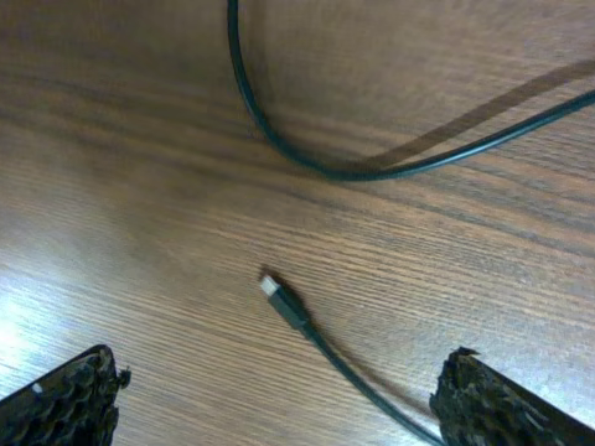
### How far off is point (223,160) from whoever took this picture, in mm? Reply in plain English.
Point (223,160) sits about 180 mm away.

### How far is point (202,273) from me, looking through this camera, in mm? Reply in plain English.
The depth is 182 mm.

### how far between point (223,160) and point (187,331)
Report lengths in mm. Reply in plain English.
The distance is about 80 mm.

### Report the depth value at point (425,40). Report lengths in mm. Reply in plain English.
About 167 mm from the camera.

### Point (198,368) — depth, in mm? Reply in plain English.
Around 184 mm.

### What's the range from the camera to point (128,268), in mm? Reply in plain English.
Around 187 mm.

### Need depth of point (363,206) from the camera. Report lengths in mm. Reply in plain English.
Close to 172 mm.

### What's the distance to point (187,331) from the camera position, in mm? Reply in plain English.
That's 184 mm.

